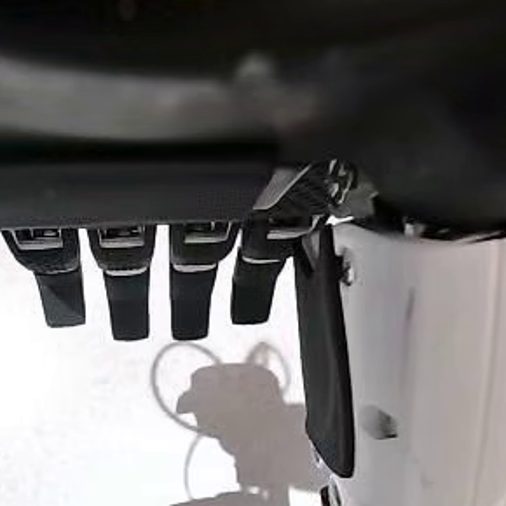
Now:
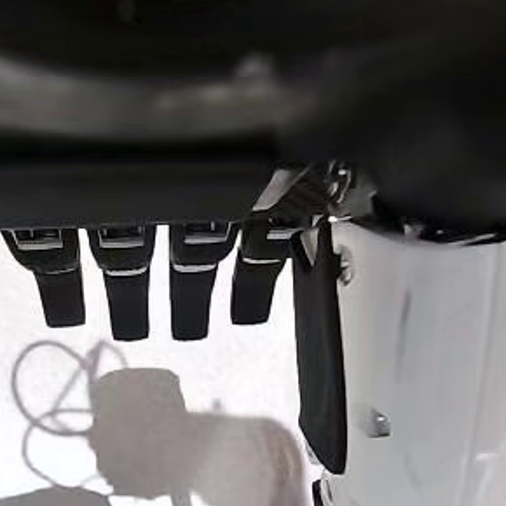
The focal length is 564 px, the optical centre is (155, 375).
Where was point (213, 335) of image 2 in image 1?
hidden
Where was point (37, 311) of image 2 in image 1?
hidden
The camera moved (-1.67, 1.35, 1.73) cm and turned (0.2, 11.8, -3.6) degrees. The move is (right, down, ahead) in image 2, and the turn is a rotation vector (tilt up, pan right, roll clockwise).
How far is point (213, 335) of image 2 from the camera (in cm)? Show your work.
In image 1: hidden, so can't triangulate
Depth ≈ 58.0 cm
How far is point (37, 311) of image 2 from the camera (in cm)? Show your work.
In image 1: hidden, so can't triangulate
Depth ≈ 57.2 cm
